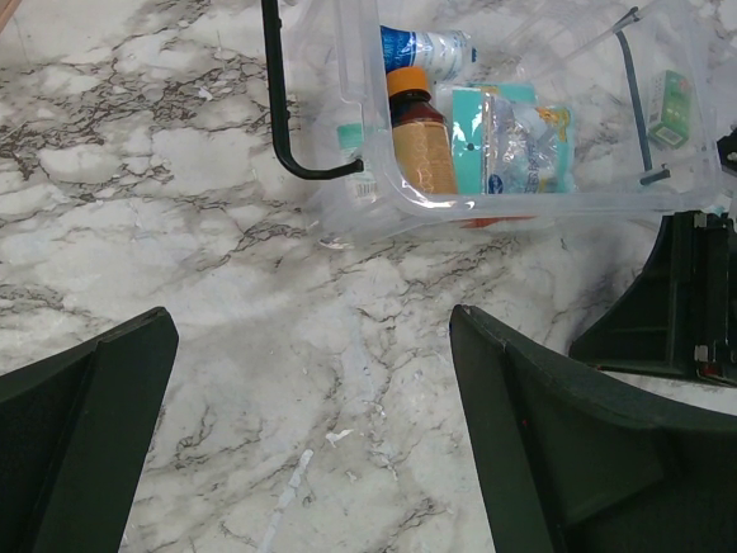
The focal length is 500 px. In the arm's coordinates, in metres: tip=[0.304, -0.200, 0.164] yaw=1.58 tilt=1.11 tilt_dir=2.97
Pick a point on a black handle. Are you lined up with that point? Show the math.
Black handle: at (275, 76)
Going straight down, the gripper lands at: (231, 337)
Offset right in the picture ≈ 0.003 m
Offset up in the picture ≈ 0.117 m
Picture right, in the arm's axes = (cos(yaw), sin(yaw)) = (cos(1.58), sin(1.58)) = (-0.009, 1.000)
Picture up, in the arm's axes = (-sin(yaw), cos(yaw)) = (-1.000, -0.009)
Move = offset right × picture right + offset up × picture up = 0.003 × (-0.009, 1.000) + 0.117 × (-1.000, -0.009) = (-0.117, 0.002) m
Goal = tip + move = (0.304, -0.200) + (-0.117, 0.002) = (0.187, -0.198) m
Distance to move = √((-0.117)² + 0.002²) = 0.117 m
Lined up (within 0.02 m)? 0.117 ≥ 0.02, so no
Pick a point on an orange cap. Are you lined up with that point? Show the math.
Orange cap: at (409, 78)
Going straight down, the gripper lands at: (231, 337)
Offset right in the picture ≈ 0.100 m
Offset up in the picture ≈ 0.162 m
Picture right, in the arm's axes = (cos(yaw), sin(yaw)) = (cos(1.58), sin(1.58)) = (-0.009, 1.000)
Picture up, in the arm's axes = (-sin(yaw), cos(yaw)) = (-1.000, -0.009)
Move = offset right × picture right + offset up × picture up = 0.100 × (-0.009, 1.000) + 0.162 × (-1.000, -0.009) = (-0.163, 0.099) m
Goal = tip + move = (0.304, -0.200) + (-0.163, 0.099) = (0.141, -0.101) m
Distance to move = √((-0.163)² + 0.099²) = 0.191 m
Lined up (within 0.02 m)? 0.191 ≥ 0.02, so no
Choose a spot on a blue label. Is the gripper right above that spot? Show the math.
Blue label: at (397, 42)
Going straight down, the gripper lands at: (231, 337)
Offset right in the picture ≈ 0.092 m
Offset up in the picture ≈ 0.184 m
Picture right, in the arm's axes = (cos(yaw), sin(yaw)) = (cos(1.58), sin(1.58)) = (-0.009, 1.000)
Picture up, in the arm's axes = (-sin(yaw), cos(yaw)) = (-1.000, -0.009)
Move = offset right × picture right + offset up × picture up = 0.092 × (-0.009, 1.000) + 0.184 × (-1.000, -0.009) = (-0.185, 0.090) m
Goal = tip + move = (0.304, -0.200) + (-0.185, 0.090) = (0.119, -0.110) m
Distance to move = √((-0.185)² + 0.090²) = 0.206 m
Lined up (within 0.02 m)? 0.206 ≥ 0.02, so no
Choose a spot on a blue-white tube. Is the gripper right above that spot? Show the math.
Blue-white tube: at (442, 52)
Going straight down, the gripper lands at: (231, 337)
Offset right in the picture ≈ 0.127 m
Offset up in the picture ≈ 0.187 m
Picture right, in the arm's axes = (cos(yaw), sin(yaw)) = (cos(1.58), sin(1.58)) = (-0.009, 1.000)
Picture up, in the arm's axes = (-sin(yaw), cos(yaw)) = (-1.000, -0.009)
Move = offset right × picture right + offset up × picture up = 0.127 × (-0.009, 1.000) + 0.187 × (-1.000, -0.009) = (-0.188, 0.125) m
Goal = tip + move = (0.304, -0.200) + (-0.188, 0.125) = (0.116, -0.075) m
Distance to move = √((-0.188)² + 0.125²) = 0.226 m
Lined up (within 0.02 m)? 0.226 ≥ 0.02, so no
